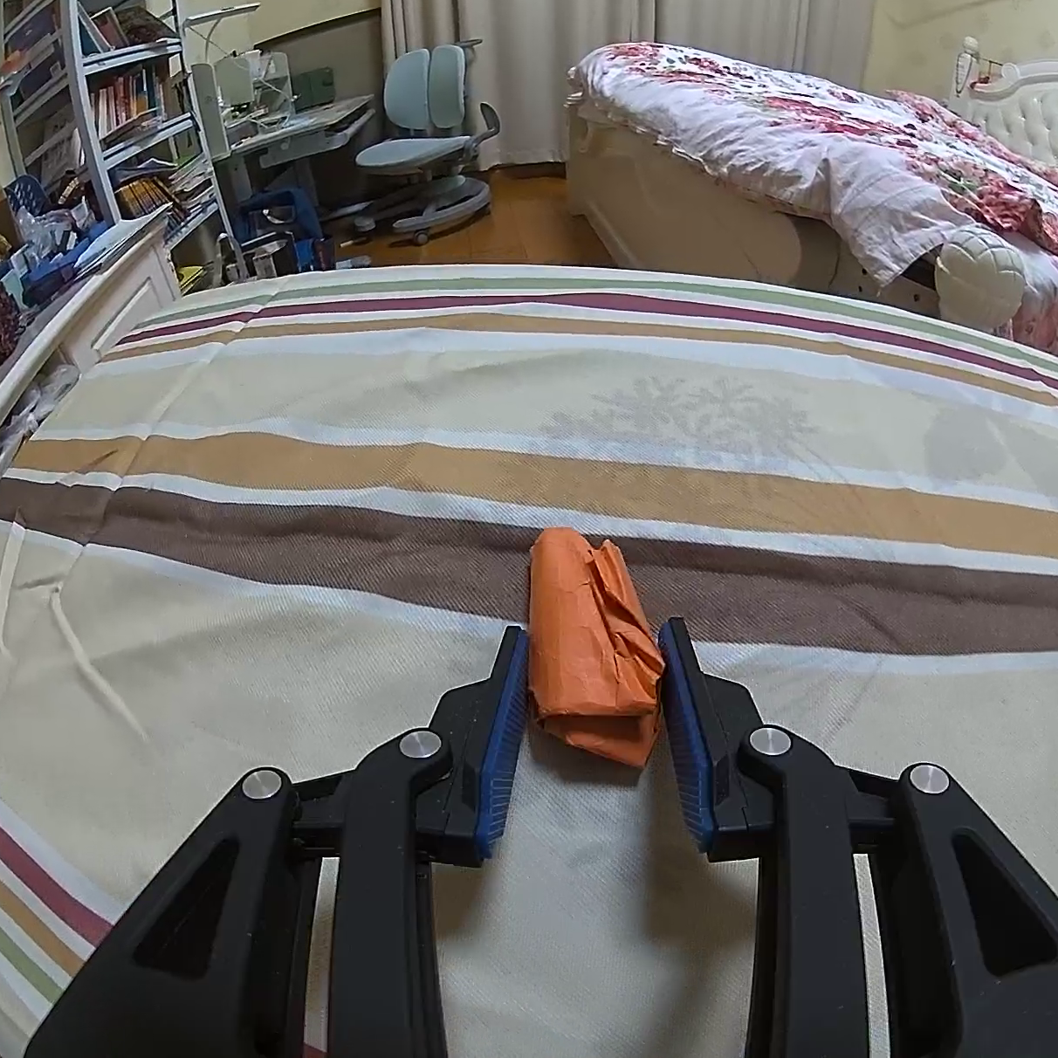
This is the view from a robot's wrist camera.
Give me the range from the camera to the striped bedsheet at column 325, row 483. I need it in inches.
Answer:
The depth is 6.2 in.
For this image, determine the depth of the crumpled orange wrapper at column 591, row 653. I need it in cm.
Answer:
Estimated at 10.7 cm.
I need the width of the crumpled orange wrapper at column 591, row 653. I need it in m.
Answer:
The crumpled orange wrapper at column 591, row 653: about 0.027 m.
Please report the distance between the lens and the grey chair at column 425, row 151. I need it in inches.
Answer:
Around 62.0 in.
